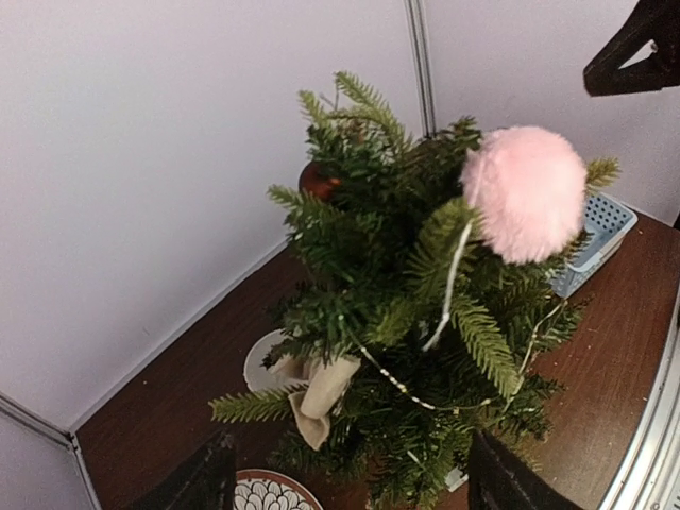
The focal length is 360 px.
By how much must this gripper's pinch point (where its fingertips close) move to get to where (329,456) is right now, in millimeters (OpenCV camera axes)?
(-13, 64, 106)

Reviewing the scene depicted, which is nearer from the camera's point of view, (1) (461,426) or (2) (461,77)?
(1) (461,426)

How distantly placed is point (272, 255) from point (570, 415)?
0.612 metres

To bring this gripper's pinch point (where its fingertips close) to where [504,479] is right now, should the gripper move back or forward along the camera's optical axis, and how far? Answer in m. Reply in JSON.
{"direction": "back", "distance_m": 0.026}

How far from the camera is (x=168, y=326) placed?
639 mm

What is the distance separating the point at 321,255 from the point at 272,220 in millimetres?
573

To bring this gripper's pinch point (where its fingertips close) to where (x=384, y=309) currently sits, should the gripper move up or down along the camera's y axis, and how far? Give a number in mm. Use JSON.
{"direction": "up", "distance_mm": 35}

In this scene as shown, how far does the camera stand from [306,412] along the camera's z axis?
7.67 inches

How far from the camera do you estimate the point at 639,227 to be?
22.02 inches

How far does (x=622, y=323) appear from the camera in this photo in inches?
17.55

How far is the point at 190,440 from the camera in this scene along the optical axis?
0.473 metres

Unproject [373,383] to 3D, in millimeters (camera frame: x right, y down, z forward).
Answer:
(16, 78, 231)

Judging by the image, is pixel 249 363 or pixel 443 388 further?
pixel 249 363

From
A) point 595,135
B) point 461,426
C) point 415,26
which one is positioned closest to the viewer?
point 461,426

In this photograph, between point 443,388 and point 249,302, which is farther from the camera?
point 249,302

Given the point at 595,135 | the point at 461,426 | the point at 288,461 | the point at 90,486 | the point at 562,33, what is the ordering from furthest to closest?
the point at 595,135
the point at 562,33
the point at 90,486
the point at 288,461
the point at 461,426

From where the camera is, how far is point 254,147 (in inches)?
24.63

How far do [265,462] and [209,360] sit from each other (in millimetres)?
217

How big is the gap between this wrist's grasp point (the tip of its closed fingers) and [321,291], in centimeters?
8.5

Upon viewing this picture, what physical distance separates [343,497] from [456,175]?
16.09 inches

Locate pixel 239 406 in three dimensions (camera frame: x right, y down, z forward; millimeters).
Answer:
(-69, 88, 206)

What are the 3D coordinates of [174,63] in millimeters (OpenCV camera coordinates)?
(-274, -319, 453)

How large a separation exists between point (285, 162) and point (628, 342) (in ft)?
2.285

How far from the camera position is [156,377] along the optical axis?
1.864ft

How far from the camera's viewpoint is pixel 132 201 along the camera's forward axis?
501 millimetres

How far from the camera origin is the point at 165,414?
0.512 m

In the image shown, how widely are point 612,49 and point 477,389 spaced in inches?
7.27
